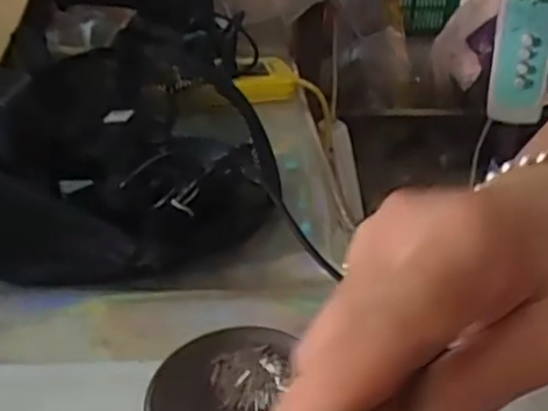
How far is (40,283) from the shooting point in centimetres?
54.6

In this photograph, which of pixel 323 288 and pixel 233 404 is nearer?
pixel 233 404

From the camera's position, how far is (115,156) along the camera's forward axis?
24.37 inches

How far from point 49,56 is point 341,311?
26.06 inches

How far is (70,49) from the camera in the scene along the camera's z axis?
0.765 metres

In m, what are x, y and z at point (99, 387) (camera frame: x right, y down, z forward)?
(-0.106, 0.112, 0.461)

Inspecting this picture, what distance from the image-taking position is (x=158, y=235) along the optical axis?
552mm

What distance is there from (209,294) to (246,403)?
4.36 inches

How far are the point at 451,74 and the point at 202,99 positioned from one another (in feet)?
3.547

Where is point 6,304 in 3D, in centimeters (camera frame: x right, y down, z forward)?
(-18.2, 6.9, 52.4)

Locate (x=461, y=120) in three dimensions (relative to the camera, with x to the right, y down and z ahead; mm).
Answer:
(386, -175, 1490)

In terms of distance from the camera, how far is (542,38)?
2.633 feet

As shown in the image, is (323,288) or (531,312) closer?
(531,312)

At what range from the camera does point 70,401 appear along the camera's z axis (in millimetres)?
454

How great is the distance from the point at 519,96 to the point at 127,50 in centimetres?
44.4

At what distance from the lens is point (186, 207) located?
0.571 metres

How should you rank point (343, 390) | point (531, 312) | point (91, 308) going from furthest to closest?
point (91, 308), point (531, 312), point (343, 390)

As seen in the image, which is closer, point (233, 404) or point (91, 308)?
point (233, 404)

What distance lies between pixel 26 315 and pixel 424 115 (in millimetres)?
1064

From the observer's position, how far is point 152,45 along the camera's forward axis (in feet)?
2.392

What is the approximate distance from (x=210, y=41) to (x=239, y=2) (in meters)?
0.155

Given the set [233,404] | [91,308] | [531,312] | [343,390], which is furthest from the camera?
[91,308]

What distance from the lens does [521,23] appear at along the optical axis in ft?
2.608
